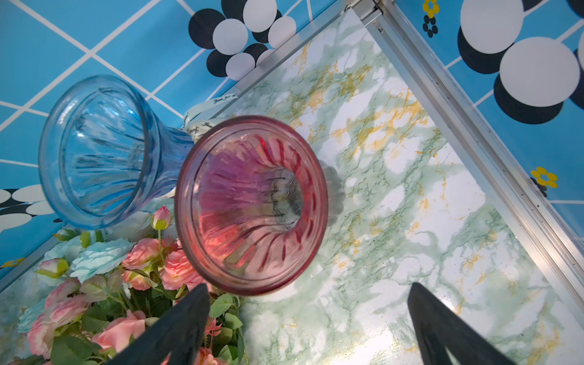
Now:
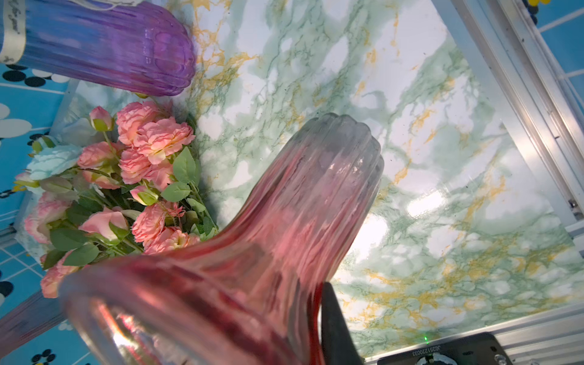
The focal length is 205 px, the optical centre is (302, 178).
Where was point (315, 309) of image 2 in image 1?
moved
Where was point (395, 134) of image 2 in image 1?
[448, 272]
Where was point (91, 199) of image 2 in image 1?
[116, 300]
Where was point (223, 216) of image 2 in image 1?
[252, 333]
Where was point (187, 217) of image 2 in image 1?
[220, 335]
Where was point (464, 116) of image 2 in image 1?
[509, 264]
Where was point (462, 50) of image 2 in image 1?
[498, 210]
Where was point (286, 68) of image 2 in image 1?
[348, 200]
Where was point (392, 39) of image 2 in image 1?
[441, 194]
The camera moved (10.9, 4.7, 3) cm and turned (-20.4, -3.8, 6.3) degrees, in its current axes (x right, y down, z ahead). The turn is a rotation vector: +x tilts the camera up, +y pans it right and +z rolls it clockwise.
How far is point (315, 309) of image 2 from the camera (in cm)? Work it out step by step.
In image 1: it moved, so can't triangulate
Depth ≈ 8.0 cm
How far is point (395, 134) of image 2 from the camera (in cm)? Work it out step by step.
In image 1: (448, 272)
Lens distortion: small
Without the rotation = (448, 272) rotated by (20.4, 3.8, -6.3) degrees = (462, 180)
Disparity in x = 462 - 395 = 67 px
Pixels from centre = 462 - 302 = 160 px
Depth = (focal length × move right - pixels from centre × move ahead) / disparity = (205 × 10.9 - 160 × 3) / 67 = (2234.5 - 480) / 67 = 1754.5 / 67 = 26.2 cm
